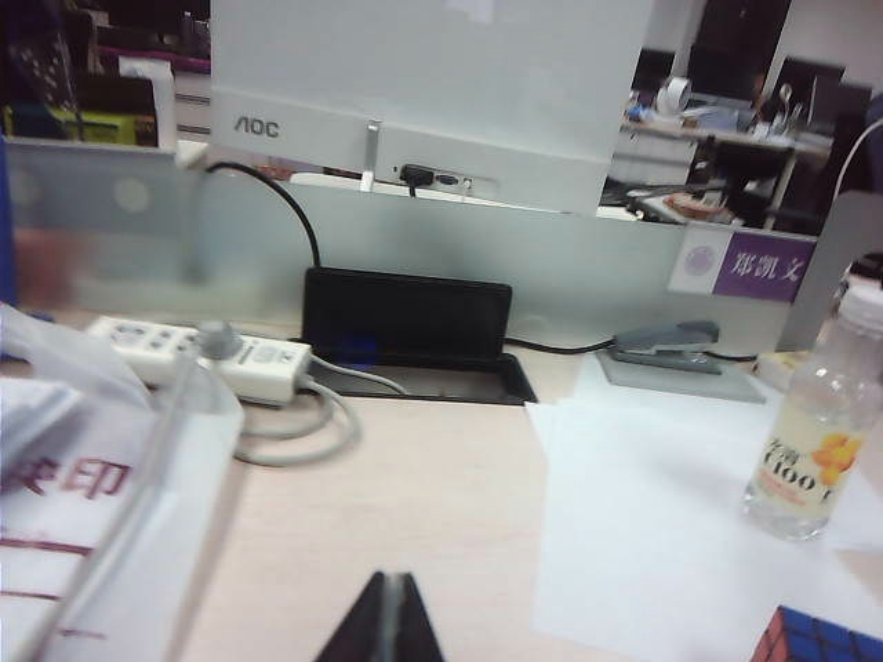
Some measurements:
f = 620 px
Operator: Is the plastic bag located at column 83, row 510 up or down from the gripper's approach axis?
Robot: down
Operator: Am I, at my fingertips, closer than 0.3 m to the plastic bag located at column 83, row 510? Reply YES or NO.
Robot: NO
